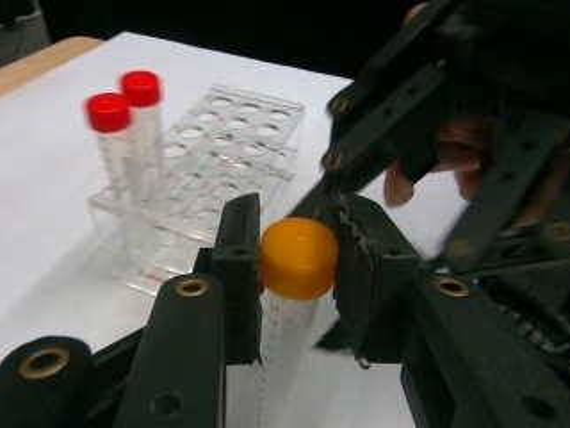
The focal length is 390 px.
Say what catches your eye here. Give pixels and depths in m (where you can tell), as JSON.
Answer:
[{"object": "clear tube", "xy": [285, 329]}, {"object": "orange cap", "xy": [298, 259], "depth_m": 0.087}]

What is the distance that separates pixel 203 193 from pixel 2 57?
7.160 ft

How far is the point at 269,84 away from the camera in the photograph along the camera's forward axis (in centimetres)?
47.8

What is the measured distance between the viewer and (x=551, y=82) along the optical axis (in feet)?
0.362

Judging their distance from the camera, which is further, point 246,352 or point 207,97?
point 207,97

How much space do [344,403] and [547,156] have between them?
0.162 meters

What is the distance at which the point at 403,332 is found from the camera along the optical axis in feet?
0.262

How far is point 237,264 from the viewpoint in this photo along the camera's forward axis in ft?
0.250

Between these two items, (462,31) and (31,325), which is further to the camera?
(31,325)

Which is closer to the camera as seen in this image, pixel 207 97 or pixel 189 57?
pixel 207 97

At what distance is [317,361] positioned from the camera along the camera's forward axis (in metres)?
0.229

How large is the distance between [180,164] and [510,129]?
177 mm

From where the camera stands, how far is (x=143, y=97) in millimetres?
191

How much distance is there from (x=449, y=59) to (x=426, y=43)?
16 millimetres

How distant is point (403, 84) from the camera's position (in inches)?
5.63

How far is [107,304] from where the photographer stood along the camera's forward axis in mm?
242

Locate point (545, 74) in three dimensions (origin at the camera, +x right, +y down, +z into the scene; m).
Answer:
(0.073, -0.039, 0.112)

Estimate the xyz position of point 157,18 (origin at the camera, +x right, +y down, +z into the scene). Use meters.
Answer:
(-0.367, -0.563, 1.091)
